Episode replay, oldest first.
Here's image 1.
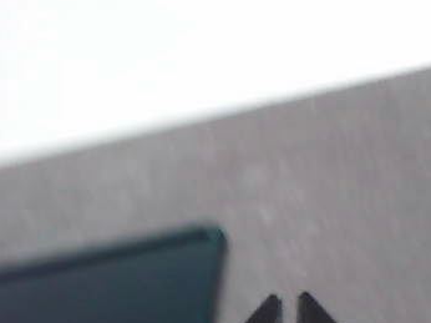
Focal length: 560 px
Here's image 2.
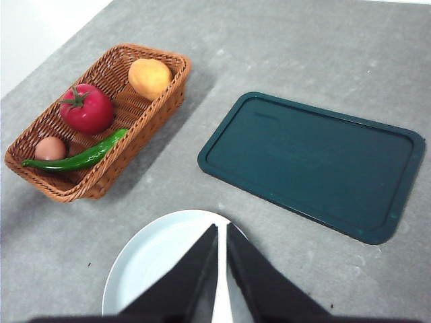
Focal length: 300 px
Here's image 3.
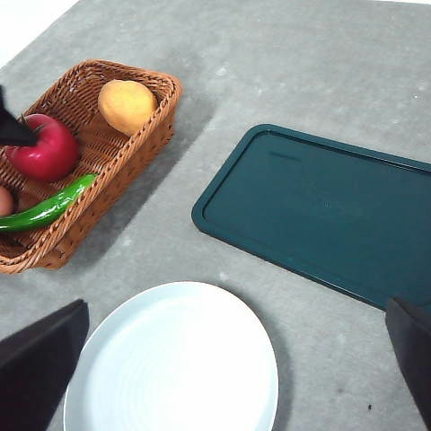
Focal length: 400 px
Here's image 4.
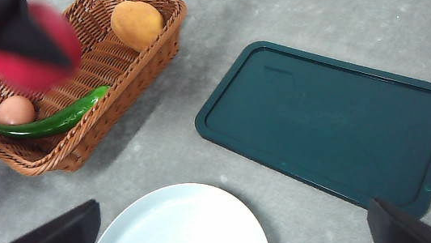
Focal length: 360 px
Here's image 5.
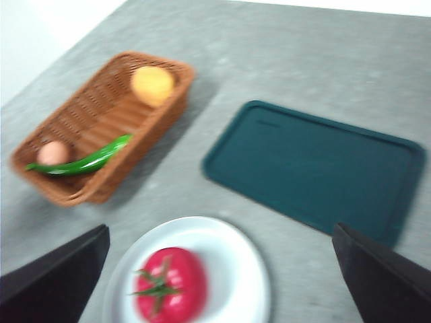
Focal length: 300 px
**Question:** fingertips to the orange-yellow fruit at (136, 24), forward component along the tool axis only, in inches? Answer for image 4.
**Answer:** 15.5 in

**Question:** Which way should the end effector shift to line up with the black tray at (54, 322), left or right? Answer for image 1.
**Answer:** Left

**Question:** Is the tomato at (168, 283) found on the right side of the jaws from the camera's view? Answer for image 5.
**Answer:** No

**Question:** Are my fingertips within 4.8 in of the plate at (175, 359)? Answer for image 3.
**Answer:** No

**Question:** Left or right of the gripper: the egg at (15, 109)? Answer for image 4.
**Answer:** Left

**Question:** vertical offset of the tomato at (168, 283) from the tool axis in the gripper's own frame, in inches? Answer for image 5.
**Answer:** 5.9 in down

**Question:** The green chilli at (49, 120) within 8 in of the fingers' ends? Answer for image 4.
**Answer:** No

